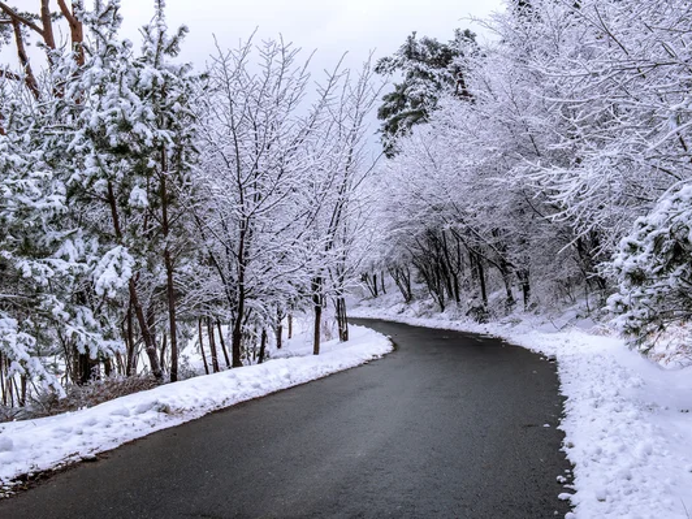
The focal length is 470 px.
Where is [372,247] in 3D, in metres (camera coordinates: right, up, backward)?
(0.97, 0.43, -17.37)

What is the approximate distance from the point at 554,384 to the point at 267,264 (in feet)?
20.9

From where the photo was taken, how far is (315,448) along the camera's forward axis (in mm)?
5164

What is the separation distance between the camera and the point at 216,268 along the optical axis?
36.9ft

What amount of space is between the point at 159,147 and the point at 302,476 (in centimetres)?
649

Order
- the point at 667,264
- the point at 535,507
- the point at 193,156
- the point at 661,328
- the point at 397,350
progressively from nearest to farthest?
the point at 535,507
the point at 667,264
the point at 661,328
the point at 193,156
the point at 397,350

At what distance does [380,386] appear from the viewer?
884cm

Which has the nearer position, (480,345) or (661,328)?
(661,328)

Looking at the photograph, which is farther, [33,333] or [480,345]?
[480,345]

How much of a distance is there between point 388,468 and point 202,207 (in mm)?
7685

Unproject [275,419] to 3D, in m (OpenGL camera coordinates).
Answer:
(-0.96, -2.17, -6.40)

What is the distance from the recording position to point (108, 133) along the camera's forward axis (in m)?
7.69

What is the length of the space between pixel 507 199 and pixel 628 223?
404 inches

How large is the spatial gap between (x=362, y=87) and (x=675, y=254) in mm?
11362

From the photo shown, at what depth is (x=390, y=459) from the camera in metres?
4.79

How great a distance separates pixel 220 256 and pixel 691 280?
29.3 feet

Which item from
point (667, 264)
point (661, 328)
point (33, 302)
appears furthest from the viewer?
point (33, 302)

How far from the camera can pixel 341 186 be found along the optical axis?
14.4 m

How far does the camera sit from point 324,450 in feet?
16.7

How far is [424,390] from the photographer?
836 cm

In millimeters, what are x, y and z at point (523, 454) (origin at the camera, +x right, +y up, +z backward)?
(1818, -2000, -4918)

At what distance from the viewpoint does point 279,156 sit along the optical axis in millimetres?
10443

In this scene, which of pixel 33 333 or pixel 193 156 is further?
pixel 193 156
